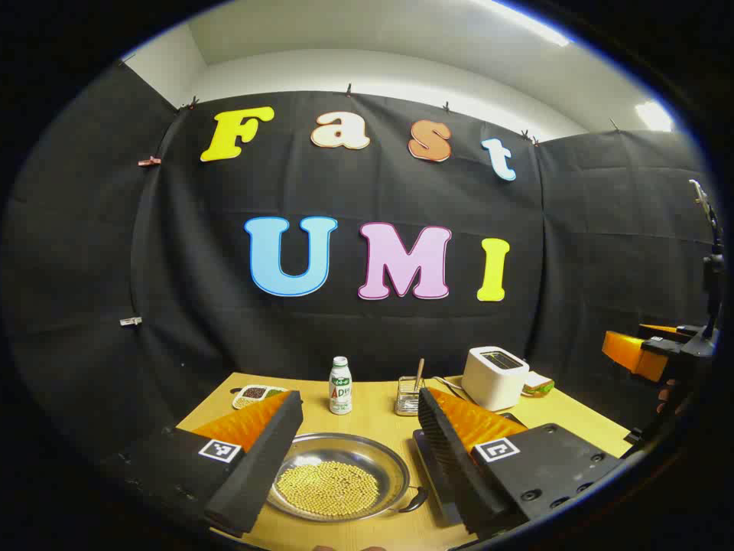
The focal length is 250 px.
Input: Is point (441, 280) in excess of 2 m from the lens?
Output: Nope
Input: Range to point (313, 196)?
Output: I'd estimate 0.852 m.
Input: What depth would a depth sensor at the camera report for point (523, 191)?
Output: That's 0.977 m.
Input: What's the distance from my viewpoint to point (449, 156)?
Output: Roughly 0.922 m from the viewpoint.
